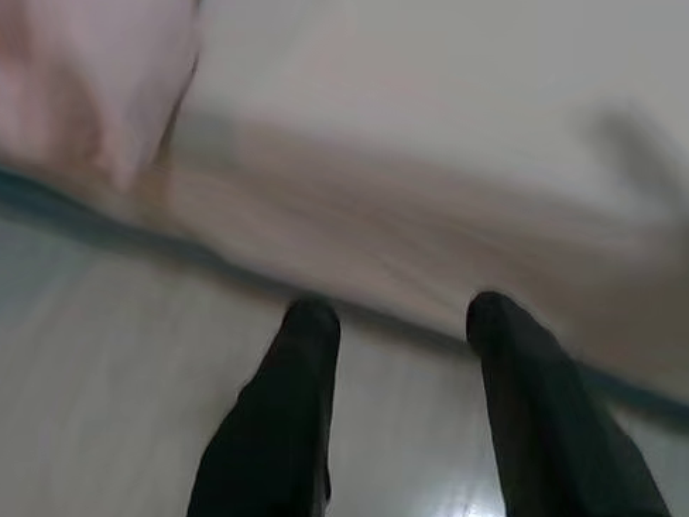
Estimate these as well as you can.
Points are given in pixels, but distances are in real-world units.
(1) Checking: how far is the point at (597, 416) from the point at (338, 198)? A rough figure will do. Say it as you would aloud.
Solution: thirty-four centimetres
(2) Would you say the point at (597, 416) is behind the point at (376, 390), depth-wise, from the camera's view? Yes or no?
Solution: no
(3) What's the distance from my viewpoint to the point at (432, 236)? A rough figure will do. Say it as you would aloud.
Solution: forty centimetres
